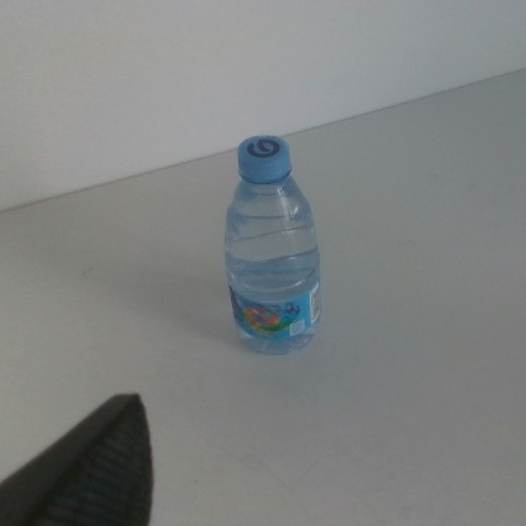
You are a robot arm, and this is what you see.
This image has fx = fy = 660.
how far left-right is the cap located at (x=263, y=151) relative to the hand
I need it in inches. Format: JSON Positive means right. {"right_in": -1.8}
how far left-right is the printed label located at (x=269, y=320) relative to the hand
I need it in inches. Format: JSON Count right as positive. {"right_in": -1.9}
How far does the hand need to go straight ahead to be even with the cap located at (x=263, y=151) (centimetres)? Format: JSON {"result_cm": 29.0}
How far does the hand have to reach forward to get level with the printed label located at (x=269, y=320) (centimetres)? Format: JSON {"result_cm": 30.5}
